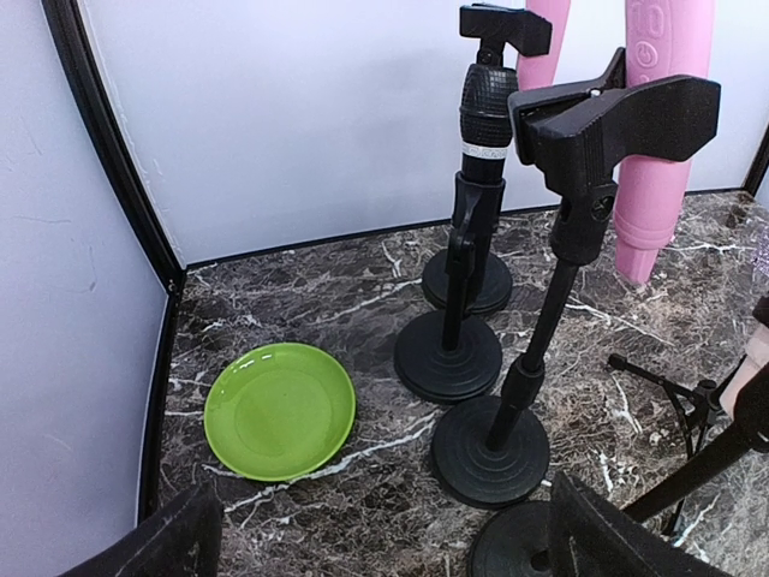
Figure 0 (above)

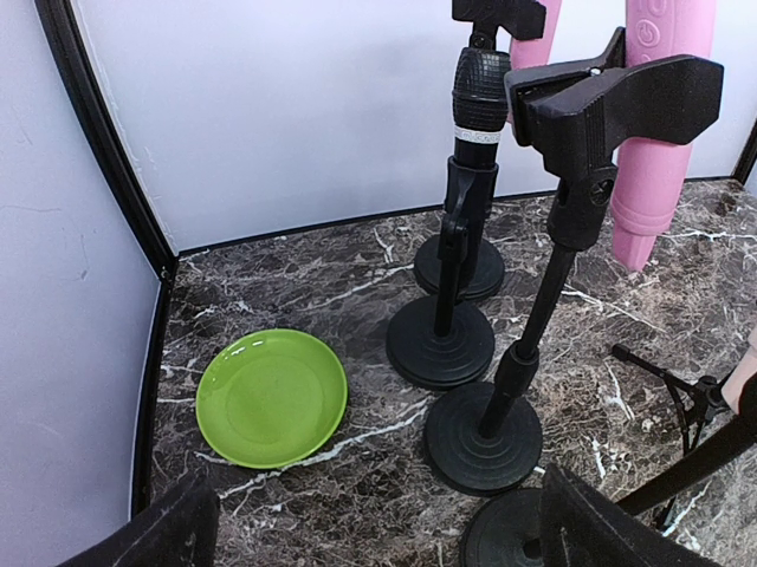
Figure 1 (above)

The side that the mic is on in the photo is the right.
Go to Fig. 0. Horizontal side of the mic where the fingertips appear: left
